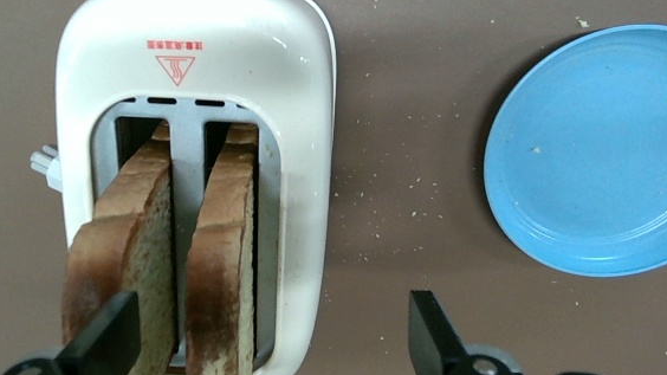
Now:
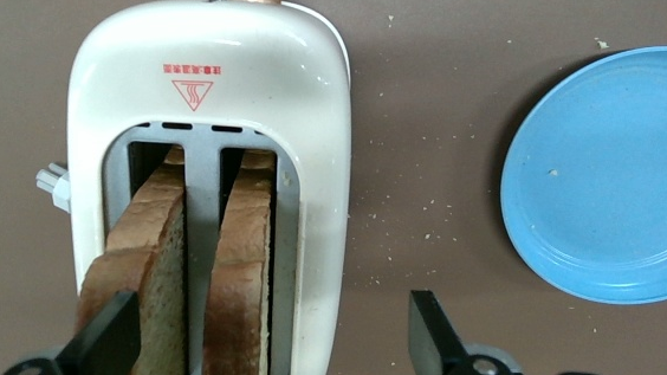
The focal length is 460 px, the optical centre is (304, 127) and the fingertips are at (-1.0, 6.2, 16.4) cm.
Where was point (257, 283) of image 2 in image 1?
[236, 245]
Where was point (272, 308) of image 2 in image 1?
[257, 276]
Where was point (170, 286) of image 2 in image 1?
[158, 255]
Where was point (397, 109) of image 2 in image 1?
[383, 89]
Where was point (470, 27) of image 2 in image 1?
[453, 8]
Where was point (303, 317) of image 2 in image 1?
[286, 285]
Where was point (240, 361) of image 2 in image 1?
[220, 317]
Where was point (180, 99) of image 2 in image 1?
[164, 75]
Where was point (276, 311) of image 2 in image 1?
[260, 279]
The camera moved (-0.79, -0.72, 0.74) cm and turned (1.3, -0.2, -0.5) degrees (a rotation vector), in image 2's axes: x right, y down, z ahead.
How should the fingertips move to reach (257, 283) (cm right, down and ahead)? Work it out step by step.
Match in image 1: (236, 245)
Lens distortion: small
With the camera's turn undone = (236, 245) rotated by (-1.3, 0.2, 0.5) degrees = (236, 256)
Shift in y = 256 − 283 = -27 px
Pixels from centre = 256 − 127 = 129 px
Depth = (focal length × move down − pixels from centre × move ahead) ÷ shift = (460 × (-0.72) − 129 × 0.74) ÷ (-27) = (-331.2 − 95.46) ÷ (-27) = -426.66 ÷ (-27) = 15.8 cm
Right of the camera = (x − centre x) × depth ÷ focal length = (257 − 304) × 15.8 ÷ 460 = -1.6 cm
Down from the camera = (y − centre y) × depth ÷ focal length = (283 − 127) × 15.8 ÷ 460 = 5.4 cm
From the fingertips = (right, down, depth) − fingertips = (-1.6, 5.4, 15.8) − (-1.0, 6.2, 16.4) = (-0.6, -0.8, -0.6) cm
Between the fingers? yes
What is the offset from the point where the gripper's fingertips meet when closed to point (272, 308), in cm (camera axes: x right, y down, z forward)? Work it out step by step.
Match in image 1: (257, 276)
Lens distortion: small
With the camera's turn undone = (257, 276) rotated by (-1.3, 0.2, 0.5) degrees = (257, 287)
Shift in y = 287 − 308 = -21 px
Pixels from centre = 287 − 127 = 160 px
Depth = (focal length × move down − pixels from centre × move ahead) ÷ shift = (460 × (-0.72) − 160 × 0.74) ÷ (-21) = (-331.2 − 118.4) ÷ (-21) = -449.6 ÷ (-21) = 21.4 cm
Right of the camera = (x − centre x) × depth ÷ focal length = (272 − 304) × 21.4 ÷ 460 = -1.5 cm
Down from the camera = (y − centre y) × depth ÷ focal length = (308 − 127) × 21.4 ÷ 460 = 8.4 cm
From the fingertips = (right, down, depth) − fingertips = (-1.5, 8.4, 21.4) − (-1.0, 6.2, 16.4) = (-0.5, 2.2, 5.0) cm
Between the fingers? no
